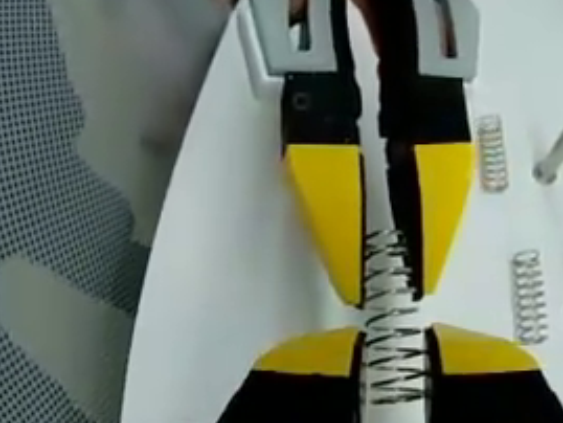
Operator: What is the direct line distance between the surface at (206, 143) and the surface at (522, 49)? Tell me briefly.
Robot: I'd say 260 mm.
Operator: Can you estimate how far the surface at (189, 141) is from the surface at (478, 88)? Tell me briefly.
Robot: Roughly 202 mm.
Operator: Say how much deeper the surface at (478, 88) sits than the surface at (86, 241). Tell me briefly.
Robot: 50 mm more distance.
